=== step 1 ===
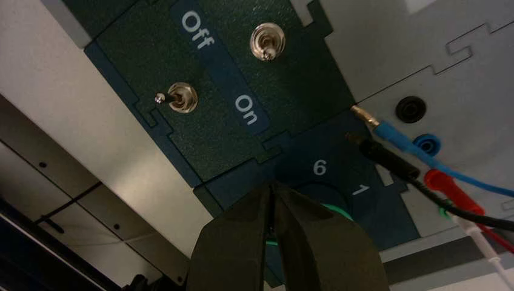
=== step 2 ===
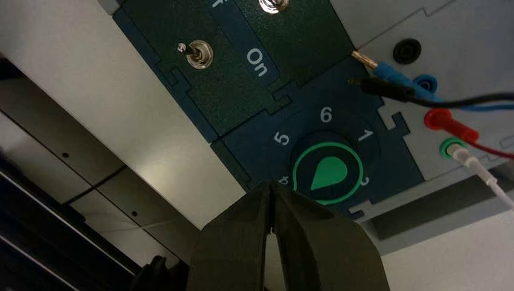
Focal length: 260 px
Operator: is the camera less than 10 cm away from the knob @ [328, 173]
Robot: Nope
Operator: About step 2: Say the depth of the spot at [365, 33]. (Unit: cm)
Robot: 14.2
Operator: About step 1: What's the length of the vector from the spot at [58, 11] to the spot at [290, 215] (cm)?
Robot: 15.2
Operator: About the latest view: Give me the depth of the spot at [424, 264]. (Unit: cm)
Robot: 30.3
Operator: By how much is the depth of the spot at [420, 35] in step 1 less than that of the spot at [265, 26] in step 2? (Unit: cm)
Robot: 3.0
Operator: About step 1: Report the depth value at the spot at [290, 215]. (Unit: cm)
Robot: 9.4
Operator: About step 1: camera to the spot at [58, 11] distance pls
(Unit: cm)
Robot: 13.0
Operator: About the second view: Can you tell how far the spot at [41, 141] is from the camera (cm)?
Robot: 40.1
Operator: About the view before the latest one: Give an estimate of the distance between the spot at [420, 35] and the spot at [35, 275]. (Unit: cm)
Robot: 41.2
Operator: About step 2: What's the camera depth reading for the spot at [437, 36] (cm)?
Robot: 13.8
